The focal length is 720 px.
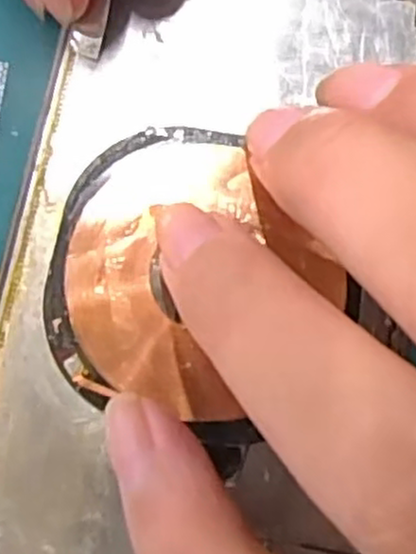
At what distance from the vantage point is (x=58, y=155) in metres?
0.12

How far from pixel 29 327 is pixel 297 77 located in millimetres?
65

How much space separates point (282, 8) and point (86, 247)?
0.191 feet

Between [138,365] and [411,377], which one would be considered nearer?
[411,377]

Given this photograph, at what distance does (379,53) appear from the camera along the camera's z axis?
13.2 centimetres

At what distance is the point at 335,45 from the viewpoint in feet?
0.43

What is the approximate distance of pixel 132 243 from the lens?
0.404 ft

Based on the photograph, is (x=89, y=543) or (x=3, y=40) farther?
(x=3, y=40)

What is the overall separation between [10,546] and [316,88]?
0.09m

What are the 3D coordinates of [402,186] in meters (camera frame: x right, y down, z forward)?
(0.023, -0.011, 0.088)

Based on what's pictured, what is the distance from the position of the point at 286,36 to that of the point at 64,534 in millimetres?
94

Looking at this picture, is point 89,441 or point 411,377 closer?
point 411,377

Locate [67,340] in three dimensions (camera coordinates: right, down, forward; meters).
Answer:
(-0.023, 0.011, 0.119)

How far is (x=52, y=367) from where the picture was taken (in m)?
0.12

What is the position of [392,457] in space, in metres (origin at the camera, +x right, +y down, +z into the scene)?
(0.019, 0.018, 0.078)

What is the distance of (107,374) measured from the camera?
0.388 feet

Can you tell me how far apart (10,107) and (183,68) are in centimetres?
3.5

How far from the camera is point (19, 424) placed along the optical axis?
116 mm

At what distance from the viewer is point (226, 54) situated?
0.430ft

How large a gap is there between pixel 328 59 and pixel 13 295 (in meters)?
0.07

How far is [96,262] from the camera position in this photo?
0.400 feet

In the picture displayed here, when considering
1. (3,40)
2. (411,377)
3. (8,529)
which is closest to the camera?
(411,377)

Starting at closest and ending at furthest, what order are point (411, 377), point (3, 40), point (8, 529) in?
1. point (411, 377)
2. point (8, 529)
3. point (3, 40)
